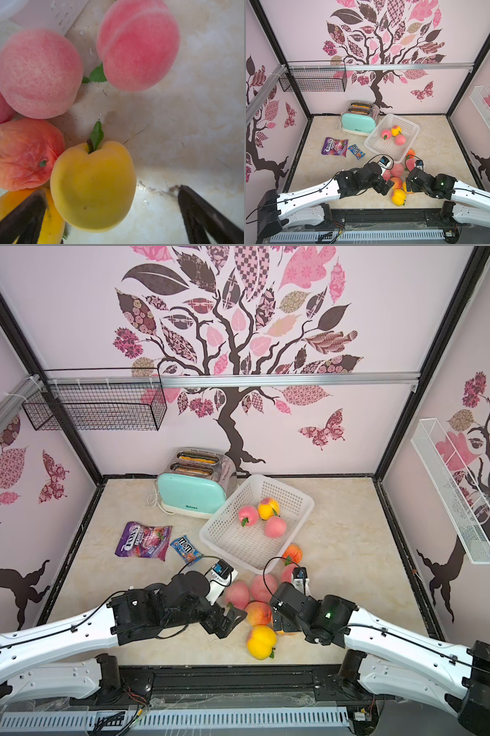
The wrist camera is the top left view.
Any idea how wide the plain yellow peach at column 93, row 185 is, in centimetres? My estimate is 7.7 cm.
